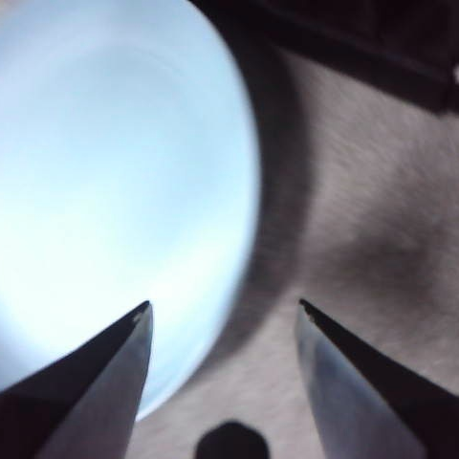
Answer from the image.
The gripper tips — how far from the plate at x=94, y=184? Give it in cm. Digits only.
11.3
